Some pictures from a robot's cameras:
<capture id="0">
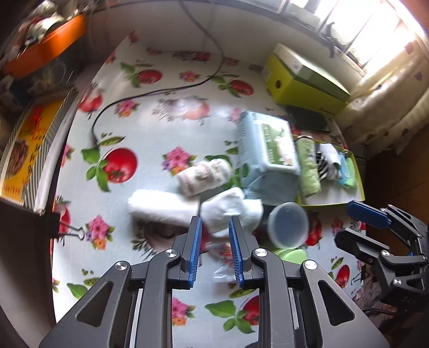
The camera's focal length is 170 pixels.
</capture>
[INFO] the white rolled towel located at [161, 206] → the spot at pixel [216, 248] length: 10 cm
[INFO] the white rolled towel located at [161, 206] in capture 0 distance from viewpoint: 22 cm
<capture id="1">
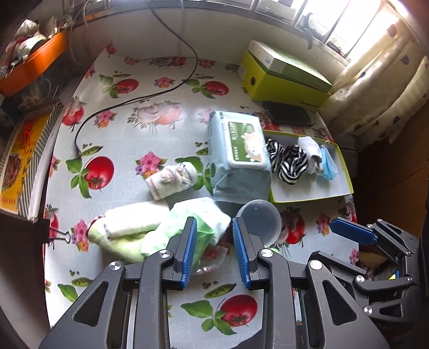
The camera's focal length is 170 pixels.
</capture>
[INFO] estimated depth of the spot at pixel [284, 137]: 34 cm
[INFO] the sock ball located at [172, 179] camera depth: 24 cm
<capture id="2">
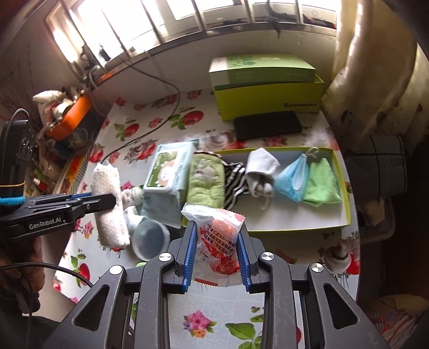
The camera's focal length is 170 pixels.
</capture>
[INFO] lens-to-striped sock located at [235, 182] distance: 28 cm
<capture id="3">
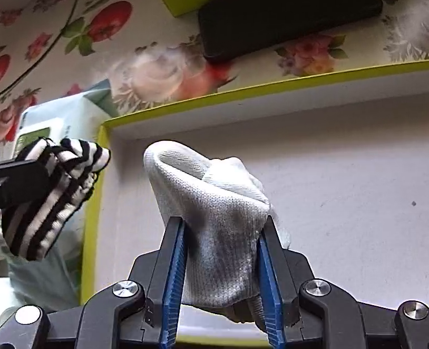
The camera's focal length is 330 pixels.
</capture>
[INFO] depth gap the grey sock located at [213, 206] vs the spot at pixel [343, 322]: 4 cm
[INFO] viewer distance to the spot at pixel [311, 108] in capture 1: 45 cm
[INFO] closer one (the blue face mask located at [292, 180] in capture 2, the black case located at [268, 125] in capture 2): the blue face mask
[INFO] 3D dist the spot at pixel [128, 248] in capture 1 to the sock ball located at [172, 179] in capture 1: 12 cm
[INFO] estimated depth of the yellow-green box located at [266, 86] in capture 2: 32 cm
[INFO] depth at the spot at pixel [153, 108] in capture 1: 33 cm
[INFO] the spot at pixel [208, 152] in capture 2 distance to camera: 28 cm
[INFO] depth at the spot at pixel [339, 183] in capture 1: 36 cm
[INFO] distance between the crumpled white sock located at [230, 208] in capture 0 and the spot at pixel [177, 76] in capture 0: 35 cm
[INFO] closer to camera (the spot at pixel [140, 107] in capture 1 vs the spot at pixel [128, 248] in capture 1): the spot at pixel [128, 248] in capture 1
